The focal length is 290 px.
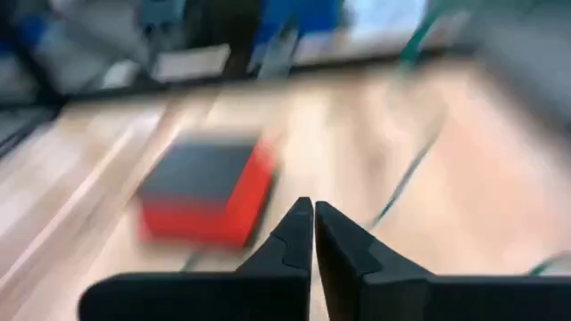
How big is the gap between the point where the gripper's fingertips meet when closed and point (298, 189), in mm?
187

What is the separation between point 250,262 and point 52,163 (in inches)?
18.85

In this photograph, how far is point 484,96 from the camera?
14.54 inches

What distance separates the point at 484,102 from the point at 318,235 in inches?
14.70

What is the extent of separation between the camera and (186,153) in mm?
279

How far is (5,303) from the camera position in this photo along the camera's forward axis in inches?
9.68

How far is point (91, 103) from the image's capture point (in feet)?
1.749

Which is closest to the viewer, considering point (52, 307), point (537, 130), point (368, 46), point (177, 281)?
point (177, 281)

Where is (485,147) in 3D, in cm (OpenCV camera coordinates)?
(20.8, -1.5, 29.9)

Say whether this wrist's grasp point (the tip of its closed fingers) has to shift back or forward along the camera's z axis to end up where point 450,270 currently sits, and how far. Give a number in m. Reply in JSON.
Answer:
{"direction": "forward", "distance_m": 0.100}

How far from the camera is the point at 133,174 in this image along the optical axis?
1.177 feet

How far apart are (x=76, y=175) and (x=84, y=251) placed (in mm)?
146

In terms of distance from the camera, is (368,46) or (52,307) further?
(368,46)

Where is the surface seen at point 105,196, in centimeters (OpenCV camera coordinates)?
(-21.1, 4.1, 33.4)

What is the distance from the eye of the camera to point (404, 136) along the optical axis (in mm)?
334

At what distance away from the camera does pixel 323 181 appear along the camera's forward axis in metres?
0.298

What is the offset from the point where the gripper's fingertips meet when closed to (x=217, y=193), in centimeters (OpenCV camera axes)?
(-6.7, 0.7, 12.3)

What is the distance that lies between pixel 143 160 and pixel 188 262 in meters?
0.190

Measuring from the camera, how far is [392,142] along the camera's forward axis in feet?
1.083

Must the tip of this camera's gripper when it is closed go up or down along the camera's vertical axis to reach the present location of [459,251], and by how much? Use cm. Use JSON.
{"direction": "down", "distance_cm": 5.0}

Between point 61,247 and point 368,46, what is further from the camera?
point 368,46

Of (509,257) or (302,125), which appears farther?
(302,125)

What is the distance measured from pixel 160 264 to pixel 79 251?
0.093m

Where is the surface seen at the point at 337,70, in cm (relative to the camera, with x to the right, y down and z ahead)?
(8.4, -15.1, 47.7)

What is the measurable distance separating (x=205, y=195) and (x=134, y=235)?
109mm

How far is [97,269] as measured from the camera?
0.844ft

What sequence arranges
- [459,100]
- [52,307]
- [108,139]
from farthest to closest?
1. [108,139]
2. [459,100]
3. [52,307]
